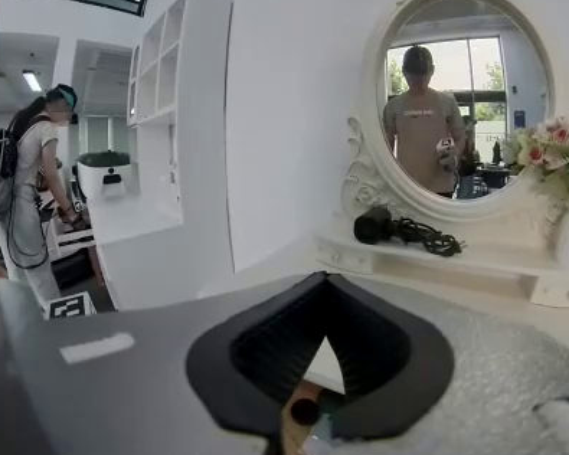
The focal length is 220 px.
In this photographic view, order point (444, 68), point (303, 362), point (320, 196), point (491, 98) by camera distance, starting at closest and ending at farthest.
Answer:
point (303, 362), point (491, 98), point (444, 68), point (320, 196)

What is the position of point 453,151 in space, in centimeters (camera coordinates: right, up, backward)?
(42.0, 17.2, -42.1)

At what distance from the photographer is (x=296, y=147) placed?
728 mm

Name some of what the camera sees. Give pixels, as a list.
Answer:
- oval mirror [463, 102]

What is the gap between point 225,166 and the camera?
1040 mm

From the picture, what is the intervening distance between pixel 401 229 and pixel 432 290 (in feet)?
0.538

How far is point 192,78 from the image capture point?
78.7cm

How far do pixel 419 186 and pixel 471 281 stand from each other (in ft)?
0.911

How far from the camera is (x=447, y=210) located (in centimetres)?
44.4

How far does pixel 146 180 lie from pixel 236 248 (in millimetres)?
784

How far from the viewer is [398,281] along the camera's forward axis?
1.641ft

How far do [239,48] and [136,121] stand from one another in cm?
85.2

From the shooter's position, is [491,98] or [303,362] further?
[491,98]

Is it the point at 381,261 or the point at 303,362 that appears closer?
the point at 303,362

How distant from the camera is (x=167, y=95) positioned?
928 millimetres

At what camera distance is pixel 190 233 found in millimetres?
1005

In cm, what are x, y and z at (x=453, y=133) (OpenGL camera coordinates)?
(41.9, 21.9, -40.6)

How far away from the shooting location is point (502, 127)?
325 mm
